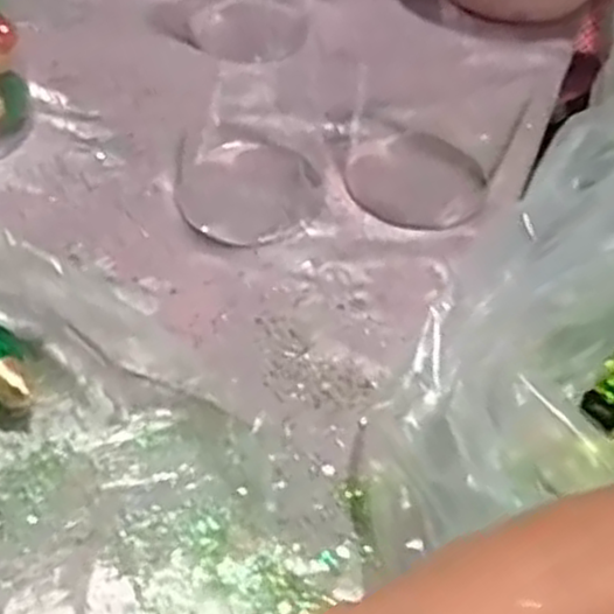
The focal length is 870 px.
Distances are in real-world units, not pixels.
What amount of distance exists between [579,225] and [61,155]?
1.454 ft

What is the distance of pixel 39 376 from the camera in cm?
60.7

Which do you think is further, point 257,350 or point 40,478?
point 257,350

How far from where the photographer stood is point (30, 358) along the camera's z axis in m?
0.611

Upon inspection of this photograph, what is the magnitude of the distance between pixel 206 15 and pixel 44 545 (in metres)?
0.559

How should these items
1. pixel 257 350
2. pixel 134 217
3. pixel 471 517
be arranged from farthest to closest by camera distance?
pixel 134 217 > pixel 257 350 > pixel 471 517

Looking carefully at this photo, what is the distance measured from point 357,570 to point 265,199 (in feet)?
1.021

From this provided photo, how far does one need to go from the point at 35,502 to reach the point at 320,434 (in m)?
0.187

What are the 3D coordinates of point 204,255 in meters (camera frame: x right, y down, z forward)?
(-0.081, -0.042, 0.691)

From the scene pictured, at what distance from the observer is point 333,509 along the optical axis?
56.2 cm

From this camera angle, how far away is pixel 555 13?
927mm

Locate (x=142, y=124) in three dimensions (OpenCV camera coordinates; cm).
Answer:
(-15.1, -16.8, 78.5)

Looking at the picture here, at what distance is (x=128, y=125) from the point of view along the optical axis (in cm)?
78.5

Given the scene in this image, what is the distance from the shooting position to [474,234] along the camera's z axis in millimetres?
694

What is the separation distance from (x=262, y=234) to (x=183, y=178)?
93 millimetres

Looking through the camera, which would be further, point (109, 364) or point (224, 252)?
point (224, 252)

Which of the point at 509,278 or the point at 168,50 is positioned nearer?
the point at 509,278

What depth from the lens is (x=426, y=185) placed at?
0.766 metres

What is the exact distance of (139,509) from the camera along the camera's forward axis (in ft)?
1.821

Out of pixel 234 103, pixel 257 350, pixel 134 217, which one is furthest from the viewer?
pixel 234 103

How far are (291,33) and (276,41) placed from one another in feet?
0.063

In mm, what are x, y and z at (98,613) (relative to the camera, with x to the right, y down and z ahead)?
(-120, 175, 517)

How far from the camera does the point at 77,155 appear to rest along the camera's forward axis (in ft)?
2.477
